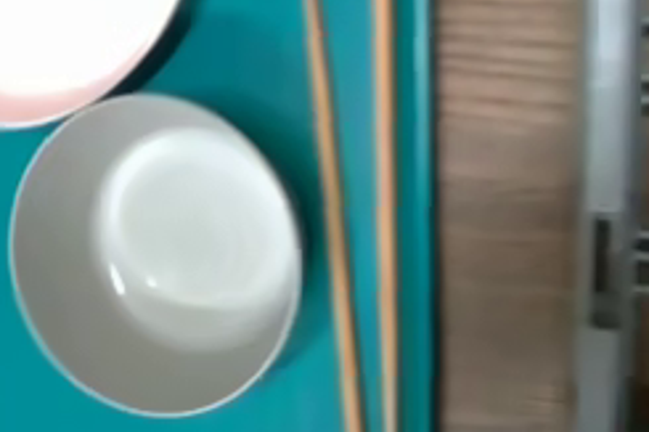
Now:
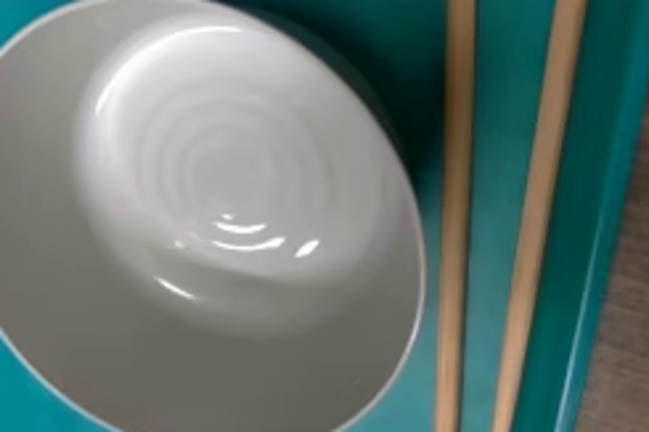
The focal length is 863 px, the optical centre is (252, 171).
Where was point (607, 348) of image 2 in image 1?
[453, 336]
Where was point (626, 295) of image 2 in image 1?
[457, 293]
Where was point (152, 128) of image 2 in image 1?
[140, 208]
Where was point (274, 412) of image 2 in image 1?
[220, 386]
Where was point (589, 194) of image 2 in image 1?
[413, 217]
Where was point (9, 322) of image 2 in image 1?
[42, 333]
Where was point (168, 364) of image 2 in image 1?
[151, 370]
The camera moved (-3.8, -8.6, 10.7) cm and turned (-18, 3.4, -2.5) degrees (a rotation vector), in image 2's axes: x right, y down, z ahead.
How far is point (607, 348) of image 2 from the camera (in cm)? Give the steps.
Same point in image 1: (453, 336)
Lens distortion: small
Corrected for the turn = (453, 336) rotated by (18, -3.4, 2.5) degrees = (396, 69)
Disparity in y = 69 − 348 = -279 px
Pixels from centre = 69 − 171 = -102 px
Depth = (focal length × move down − pixels from centre × move ahead) / disparity = (863 × (-8.6) − (-102) × 10.7) / (-279) = (-7421.8 − (-1091.4)) / (-279) = -6330.4 / (-279) = 22.7 cm
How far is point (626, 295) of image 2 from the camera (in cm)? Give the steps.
Same point in image 1: (457, 293)
Lens distortion: small
Corrected for the turn = (457, 293) rotated by (18, -3.4, 2.5) degrees = (404, 27)
Disparity in y = 27 − 295 = -268 px
Pixels from centre = 27 − 171 = -144 px
Depth = (focal length × move down − pixels from centre × move ahead) / disparity = (863 × (-8.6) − (-144) × 10.7) / (-268) = (-7421.8 − (-1540.8)) / (-268) = -5881 / (-268) = 21.9 cm
